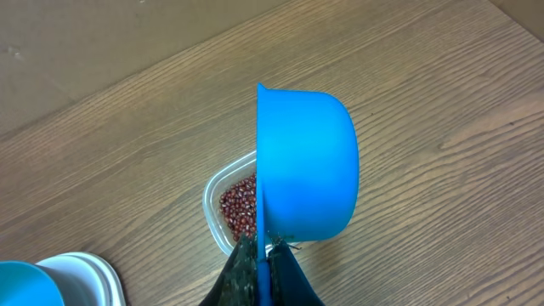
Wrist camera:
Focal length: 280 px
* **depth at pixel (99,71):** 46.9 cm
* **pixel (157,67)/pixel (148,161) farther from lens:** pixel (157,67)
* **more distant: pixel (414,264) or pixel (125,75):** pixel (125,75)
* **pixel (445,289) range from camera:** 32.9 cm
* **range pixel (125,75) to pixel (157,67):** 5.9 cm
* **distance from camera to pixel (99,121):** 47.0 cm
